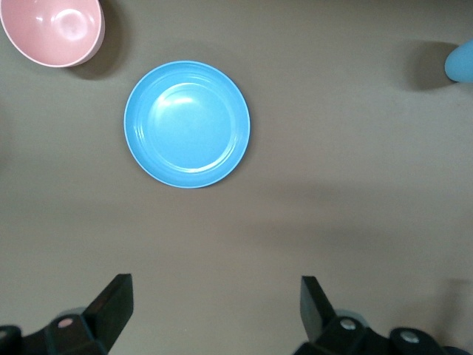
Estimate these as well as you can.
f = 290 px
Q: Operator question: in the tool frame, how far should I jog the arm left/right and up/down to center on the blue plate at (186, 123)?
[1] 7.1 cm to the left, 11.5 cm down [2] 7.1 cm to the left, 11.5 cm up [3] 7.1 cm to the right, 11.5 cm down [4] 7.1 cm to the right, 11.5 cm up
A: 2
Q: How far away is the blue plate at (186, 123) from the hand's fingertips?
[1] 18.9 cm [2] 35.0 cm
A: 2
